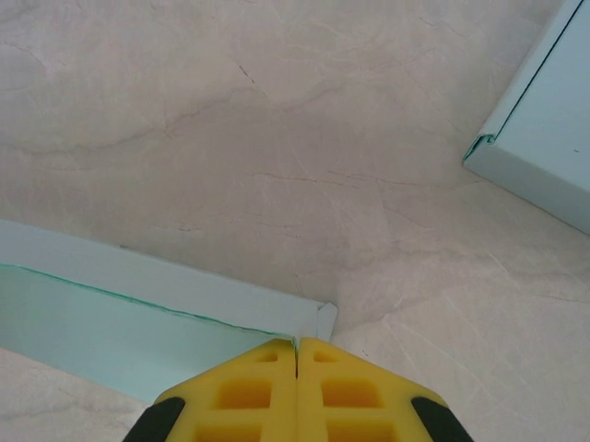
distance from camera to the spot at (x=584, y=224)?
About 7.4 inches
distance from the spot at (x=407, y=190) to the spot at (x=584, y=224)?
About 3.6 inches
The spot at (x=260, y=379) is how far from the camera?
About 2.8 inches
